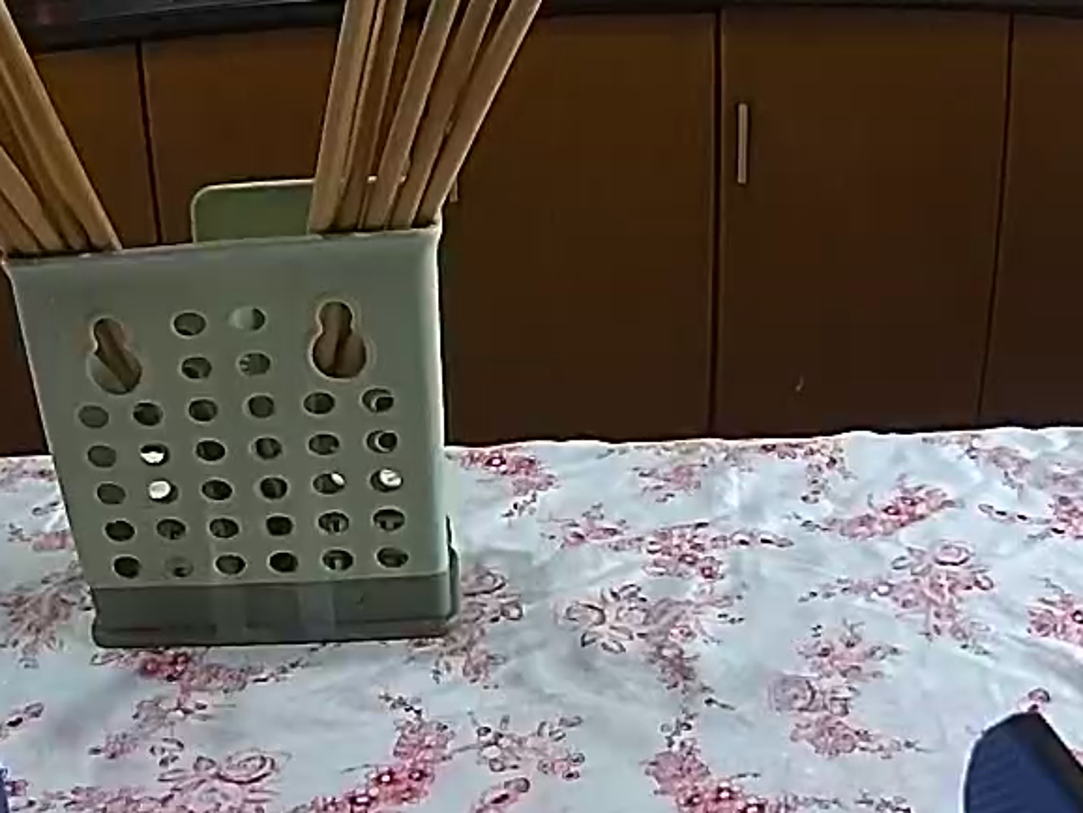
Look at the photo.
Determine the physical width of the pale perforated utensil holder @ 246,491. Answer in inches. 4.9
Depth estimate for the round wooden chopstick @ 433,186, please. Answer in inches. 12.3
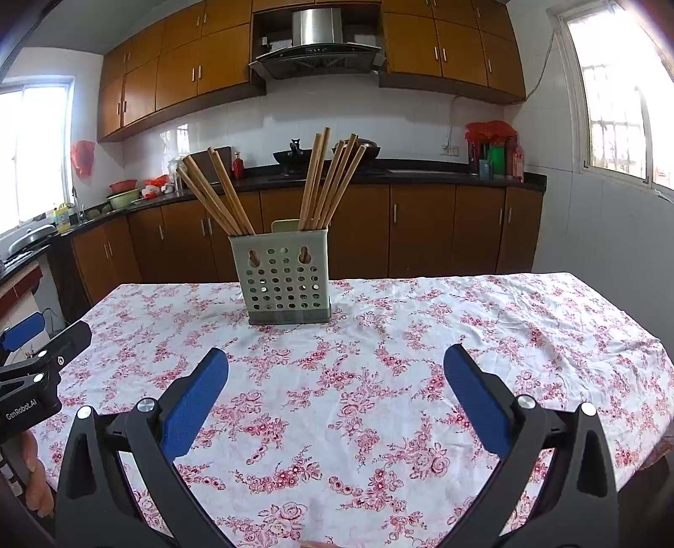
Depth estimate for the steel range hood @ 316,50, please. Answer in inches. 44.2
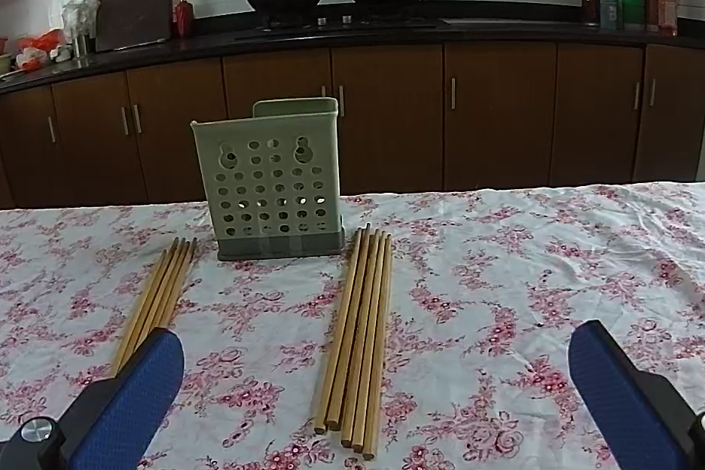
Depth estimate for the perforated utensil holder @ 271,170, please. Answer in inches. 15.8
